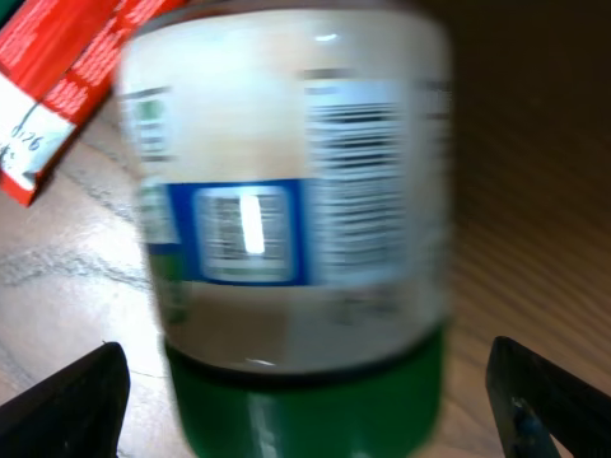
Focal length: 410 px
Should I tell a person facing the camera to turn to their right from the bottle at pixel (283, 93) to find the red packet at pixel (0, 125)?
yes

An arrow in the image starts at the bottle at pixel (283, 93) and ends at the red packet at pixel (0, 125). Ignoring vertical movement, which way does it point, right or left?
left

